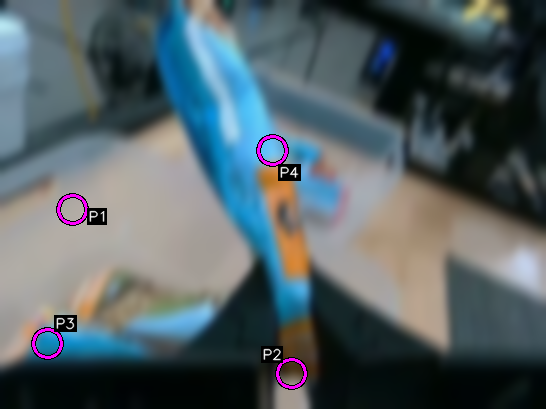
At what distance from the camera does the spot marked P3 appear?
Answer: 6.7 inches
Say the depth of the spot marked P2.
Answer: 3.3 inches
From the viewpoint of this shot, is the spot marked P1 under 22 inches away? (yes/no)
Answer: yes
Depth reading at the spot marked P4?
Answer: 3.9 inches
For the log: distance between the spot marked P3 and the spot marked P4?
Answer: 6.0 inches
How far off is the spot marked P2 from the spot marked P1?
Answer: 9.9 inches
